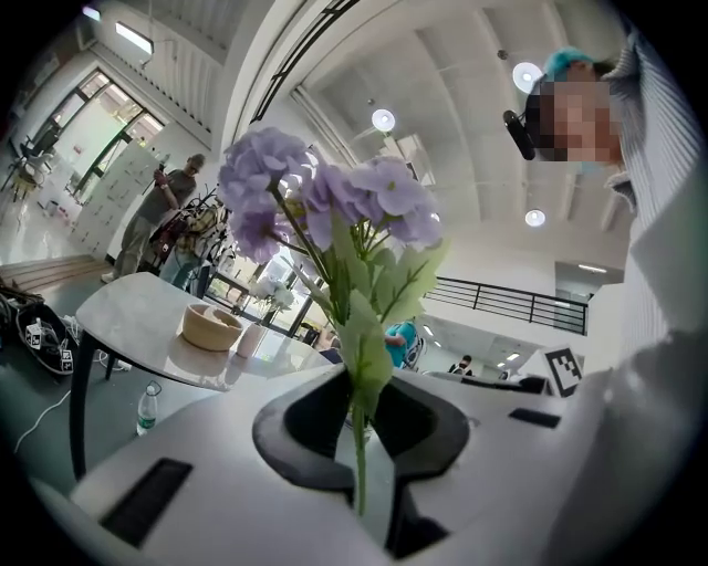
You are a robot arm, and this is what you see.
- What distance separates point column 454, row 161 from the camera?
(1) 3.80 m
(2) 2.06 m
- (1) 3.80 m
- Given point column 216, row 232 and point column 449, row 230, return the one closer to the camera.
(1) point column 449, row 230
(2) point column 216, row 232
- (2) point column 216, row 232
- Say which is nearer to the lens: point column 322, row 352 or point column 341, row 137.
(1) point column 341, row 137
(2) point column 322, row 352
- (2) point column 322, row 352
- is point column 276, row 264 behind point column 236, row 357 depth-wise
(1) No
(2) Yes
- (2) Yes
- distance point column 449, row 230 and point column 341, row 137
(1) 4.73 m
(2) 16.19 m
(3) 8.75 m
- (1) 4.73 m
